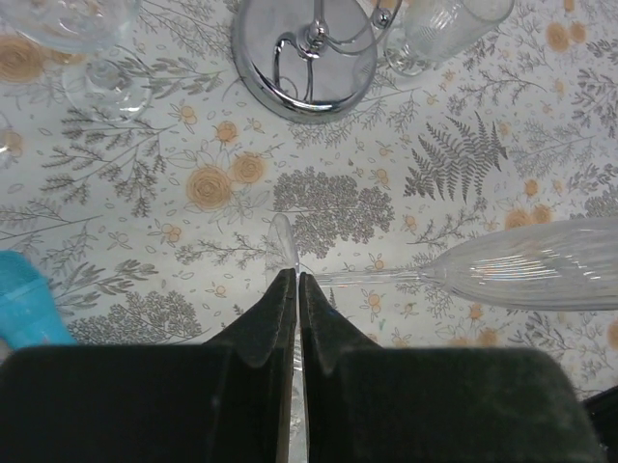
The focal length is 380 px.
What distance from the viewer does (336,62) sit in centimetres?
36.8

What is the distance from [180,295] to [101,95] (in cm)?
18.2

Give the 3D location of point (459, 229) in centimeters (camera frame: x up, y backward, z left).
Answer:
(0.7, -42.8, -17.9)

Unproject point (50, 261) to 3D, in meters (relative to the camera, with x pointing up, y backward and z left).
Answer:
(-0.022, -0.302, 0.202)

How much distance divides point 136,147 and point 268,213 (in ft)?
0.425

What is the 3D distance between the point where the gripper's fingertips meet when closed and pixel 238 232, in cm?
21.0

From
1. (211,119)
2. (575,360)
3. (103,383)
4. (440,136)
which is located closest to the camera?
(103,383)

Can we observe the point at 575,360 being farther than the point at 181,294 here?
Yes

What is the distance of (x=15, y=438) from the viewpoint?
0.029 meters

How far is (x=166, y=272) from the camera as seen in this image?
0.329 meters

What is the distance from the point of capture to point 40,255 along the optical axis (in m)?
0.300

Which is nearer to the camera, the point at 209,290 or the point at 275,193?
the point at 209,290

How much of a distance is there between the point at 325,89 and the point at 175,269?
220 mm

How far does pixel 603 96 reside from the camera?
0.514 m

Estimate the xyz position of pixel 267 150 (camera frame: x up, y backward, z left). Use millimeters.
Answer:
(80, -362, 32)

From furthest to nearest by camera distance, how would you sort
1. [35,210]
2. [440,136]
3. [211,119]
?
[440,136] > [211,119] > [35,210]

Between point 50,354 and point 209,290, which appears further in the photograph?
point 209,290

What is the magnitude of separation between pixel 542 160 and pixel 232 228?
1.306 feet

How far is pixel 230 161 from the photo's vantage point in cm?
35.1

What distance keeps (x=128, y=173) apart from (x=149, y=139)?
0.035 meters

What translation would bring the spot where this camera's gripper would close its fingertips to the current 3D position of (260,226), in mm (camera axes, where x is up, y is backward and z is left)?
(26, -208, 37)

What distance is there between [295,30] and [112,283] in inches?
11.08

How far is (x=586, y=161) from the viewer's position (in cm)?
49.9

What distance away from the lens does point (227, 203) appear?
34.8 cm

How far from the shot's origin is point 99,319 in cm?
31.1

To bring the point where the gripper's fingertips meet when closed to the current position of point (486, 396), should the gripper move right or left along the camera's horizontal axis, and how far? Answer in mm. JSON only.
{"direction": "right", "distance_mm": 17}

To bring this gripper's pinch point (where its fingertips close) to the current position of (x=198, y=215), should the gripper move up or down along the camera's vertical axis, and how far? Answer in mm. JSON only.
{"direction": "up", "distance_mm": 35}
